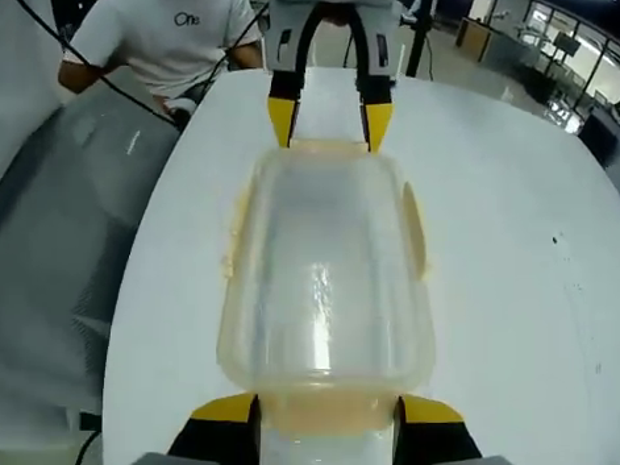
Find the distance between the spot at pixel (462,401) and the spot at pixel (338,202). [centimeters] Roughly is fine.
roughly 21 cm
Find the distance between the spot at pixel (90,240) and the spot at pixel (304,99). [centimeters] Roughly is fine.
roughly 42 cm
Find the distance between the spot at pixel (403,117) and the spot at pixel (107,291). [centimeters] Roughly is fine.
roughly 53 cm
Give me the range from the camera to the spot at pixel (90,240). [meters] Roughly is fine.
roughly 0.26 m
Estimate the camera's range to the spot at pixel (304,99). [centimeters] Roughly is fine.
roughly 48 cm
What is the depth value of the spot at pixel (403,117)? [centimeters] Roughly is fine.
roughly 46 cm
